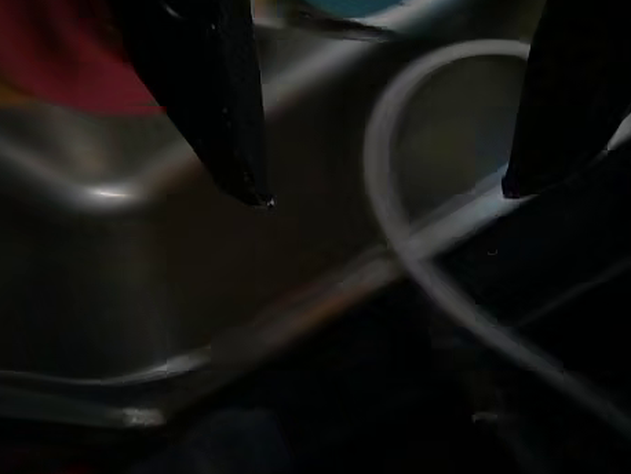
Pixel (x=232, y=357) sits 45.0 centimetres from the camera.
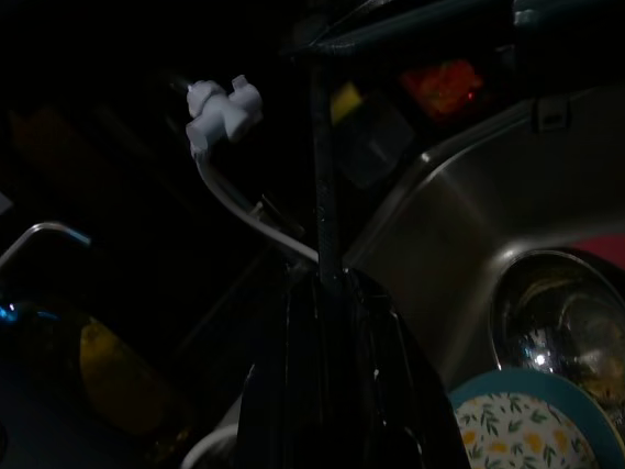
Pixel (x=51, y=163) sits 51.9 centimetres from the camera.
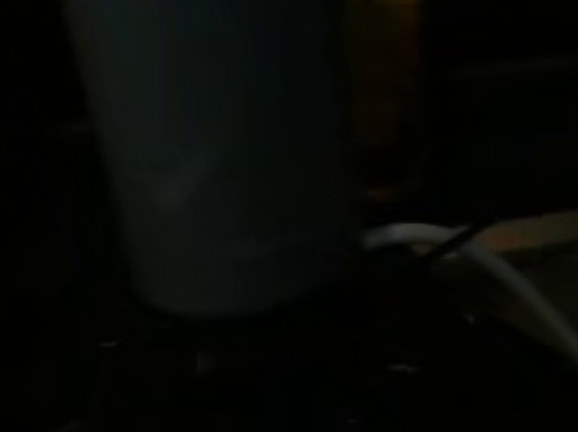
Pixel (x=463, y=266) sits 42.7 centimetres from the camera.
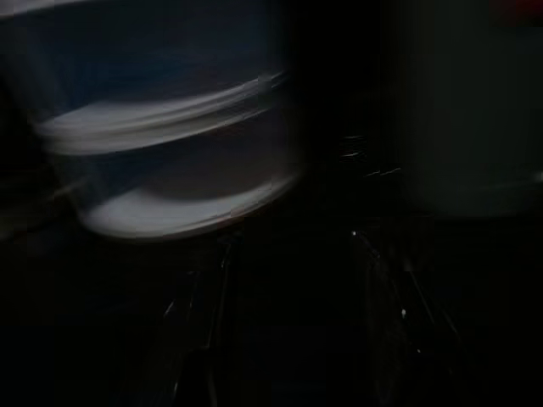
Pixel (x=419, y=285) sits 7.3 centimetres from the camera.
